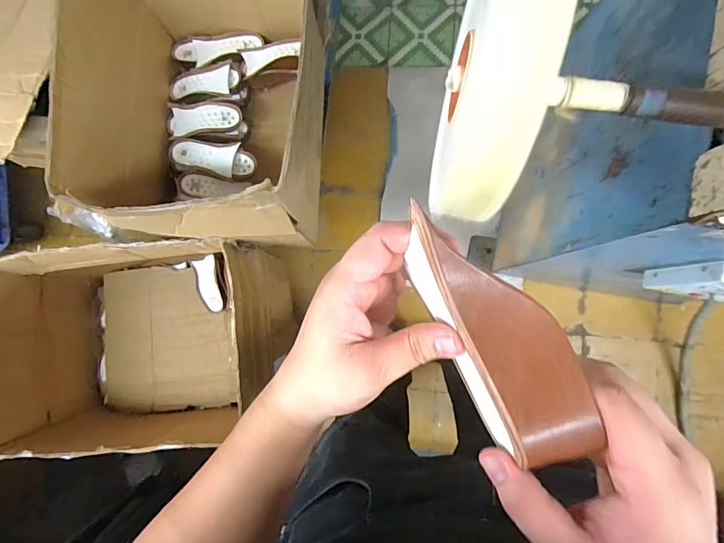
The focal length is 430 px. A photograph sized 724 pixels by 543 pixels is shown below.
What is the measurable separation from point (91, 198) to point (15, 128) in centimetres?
19.5

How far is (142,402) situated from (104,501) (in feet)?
1.544

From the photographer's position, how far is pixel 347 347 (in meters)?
0.276

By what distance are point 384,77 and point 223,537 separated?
1379mm

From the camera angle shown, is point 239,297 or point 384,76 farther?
point 384,76

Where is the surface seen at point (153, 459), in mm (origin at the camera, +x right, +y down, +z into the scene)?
(-659, 592, 1273)

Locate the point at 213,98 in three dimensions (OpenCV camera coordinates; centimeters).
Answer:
(-35.7, -41.3, 98.2)

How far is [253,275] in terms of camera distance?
101.8 centimetres

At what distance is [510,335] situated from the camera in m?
0.257

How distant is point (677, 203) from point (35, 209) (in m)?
1.590

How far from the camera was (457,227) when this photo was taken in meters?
1.327

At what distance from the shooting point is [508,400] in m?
0.249

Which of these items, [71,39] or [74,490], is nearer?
[71,39]

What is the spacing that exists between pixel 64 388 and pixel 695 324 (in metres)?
1.723

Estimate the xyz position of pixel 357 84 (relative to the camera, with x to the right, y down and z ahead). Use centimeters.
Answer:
(-2.1, -59.6, 135.9)

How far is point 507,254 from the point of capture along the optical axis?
1.204 m

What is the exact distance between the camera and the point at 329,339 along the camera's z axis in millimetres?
276

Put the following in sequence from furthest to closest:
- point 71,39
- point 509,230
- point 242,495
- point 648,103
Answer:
point 509,230 → point 71,39 → point 648,103 → point 242,495

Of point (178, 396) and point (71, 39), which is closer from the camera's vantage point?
point (71, 39)

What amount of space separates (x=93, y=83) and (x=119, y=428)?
937 mm

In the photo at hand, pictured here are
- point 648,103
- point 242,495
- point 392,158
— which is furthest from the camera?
point 392,158

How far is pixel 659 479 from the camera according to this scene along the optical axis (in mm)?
227

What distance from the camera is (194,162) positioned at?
970 mm
